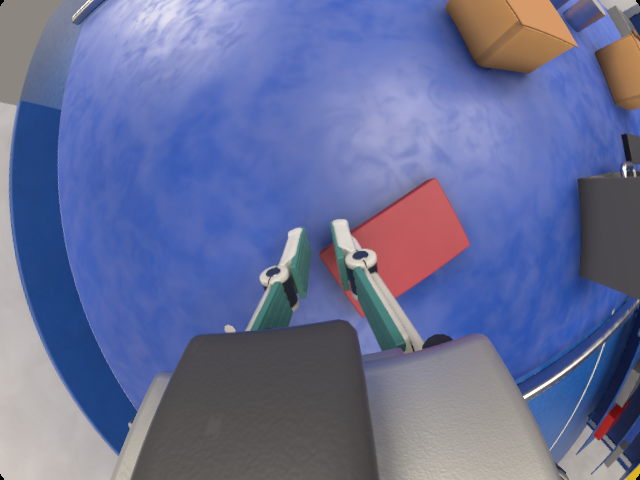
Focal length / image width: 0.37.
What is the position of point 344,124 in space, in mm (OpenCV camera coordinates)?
(22, -103, 195)

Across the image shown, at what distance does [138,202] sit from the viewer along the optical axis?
0.714ft

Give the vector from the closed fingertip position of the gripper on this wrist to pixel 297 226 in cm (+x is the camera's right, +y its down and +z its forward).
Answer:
(-2.0, -1.8, 3.8)

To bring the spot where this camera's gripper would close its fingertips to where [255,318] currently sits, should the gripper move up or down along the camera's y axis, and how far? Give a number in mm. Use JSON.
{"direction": "down", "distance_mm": 29}

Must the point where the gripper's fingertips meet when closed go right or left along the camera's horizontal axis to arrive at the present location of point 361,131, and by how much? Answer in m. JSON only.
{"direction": "right", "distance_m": 0.036}

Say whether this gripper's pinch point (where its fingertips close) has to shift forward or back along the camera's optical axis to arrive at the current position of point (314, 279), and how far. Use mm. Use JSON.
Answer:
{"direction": "forward", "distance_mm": 45}

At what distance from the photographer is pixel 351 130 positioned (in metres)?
0.20

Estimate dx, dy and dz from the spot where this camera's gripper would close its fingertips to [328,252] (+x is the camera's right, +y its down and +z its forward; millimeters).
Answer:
(6, 4, 22)

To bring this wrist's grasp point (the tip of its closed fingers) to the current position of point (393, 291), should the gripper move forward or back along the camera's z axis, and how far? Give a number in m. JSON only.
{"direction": "forward", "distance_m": 0.023}

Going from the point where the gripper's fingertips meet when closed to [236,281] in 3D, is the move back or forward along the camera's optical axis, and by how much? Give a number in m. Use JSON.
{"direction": "forward", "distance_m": 0.050}

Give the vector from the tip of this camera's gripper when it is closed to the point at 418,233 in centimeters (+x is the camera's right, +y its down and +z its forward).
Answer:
(8.2, -1.1, 1.5)

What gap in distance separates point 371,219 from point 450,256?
79mm

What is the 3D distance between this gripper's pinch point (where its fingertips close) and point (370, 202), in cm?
6.6

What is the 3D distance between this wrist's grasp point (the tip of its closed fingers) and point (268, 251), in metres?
0.07

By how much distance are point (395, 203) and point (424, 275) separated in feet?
0.22

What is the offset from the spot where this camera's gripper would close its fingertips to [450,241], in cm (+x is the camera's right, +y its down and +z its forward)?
(11.3, -0.5, 1.4)

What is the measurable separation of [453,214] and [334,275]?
0.380 ft

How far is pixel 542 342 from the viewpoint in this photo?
0.21 m

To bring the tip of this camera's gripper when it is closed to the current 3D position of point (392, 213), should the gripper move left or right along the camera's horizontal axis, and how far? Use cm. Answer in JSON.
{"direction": "right", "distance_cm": 5.8}

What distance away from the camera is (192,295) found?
22.9 cm
